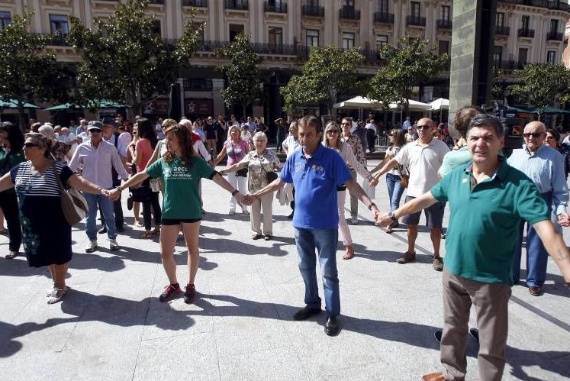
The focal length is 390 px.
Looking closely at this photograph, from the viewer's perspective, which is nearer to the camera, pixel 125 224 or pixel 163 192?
pixel 163 192

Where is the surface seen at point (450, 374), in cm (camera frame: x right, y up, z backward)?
(112, -124, -265)

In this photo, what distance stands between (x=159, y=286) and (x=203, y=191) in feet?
20.3

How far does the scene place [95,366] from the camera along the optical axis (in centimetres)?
303

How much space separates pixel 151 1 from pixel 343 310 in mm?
29124

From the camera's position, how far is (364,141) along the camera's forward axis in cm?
1554

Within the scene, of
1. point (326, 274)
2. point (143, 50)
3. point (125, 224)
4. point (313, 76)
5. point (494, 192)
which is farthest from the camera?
point (313, 76)

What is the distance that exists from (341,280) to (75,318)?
2769 millimetres

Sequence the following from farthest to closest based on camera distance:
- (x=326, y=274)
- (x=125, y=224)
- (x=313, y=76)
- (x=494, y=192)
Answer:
1. (x=313, y=76)
2. (x=125, y=224)
3. (x=326, y=274)
4. (x=494, y=192)

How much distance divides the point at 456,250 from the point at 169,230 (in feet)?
8.63

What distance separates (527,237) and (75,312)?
4.67 meters

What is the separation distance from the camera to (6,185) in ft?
13.4

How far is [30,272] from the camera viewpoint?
4.94m

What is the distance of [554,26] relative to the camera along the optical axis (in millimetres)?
38203

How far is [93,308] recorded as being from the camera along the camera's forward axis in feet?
13.1

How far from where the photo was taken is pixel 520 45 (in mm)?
36977

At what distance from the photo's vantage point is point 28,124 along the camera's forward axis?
23.9 metres

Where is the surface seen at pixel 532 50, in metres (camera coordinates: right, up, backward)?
(23.61, 13.34, -37.31)

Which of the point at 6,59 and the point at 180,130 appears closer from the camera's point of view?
the point at 180,130

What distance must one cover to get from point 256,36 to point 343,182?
28922mm

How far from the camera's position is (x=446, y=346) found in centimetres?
265

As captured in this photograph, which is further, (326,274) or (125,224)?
(125,224)

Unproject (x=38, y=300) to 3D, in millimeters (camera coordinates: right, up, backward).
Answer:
(-2592, -1155, -4178)
